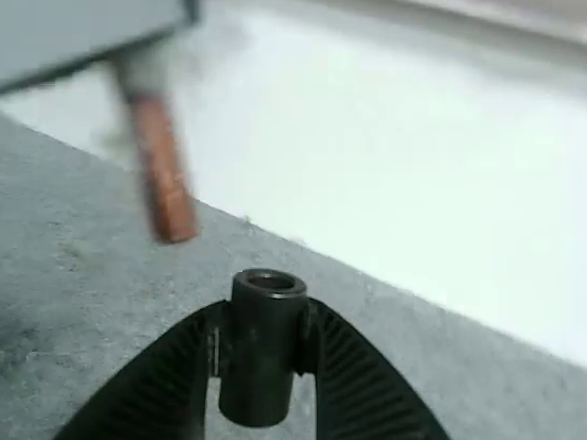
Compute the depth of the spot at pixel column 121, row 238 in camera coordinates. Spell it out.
Thirty-nine centimetres

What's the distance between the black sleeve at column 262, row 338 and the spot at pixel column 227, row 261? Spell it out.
Twenty-eight centimetres

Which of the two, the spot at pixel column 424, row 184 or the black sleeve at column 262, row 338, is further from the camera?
The spot at pixel column 424, row 184

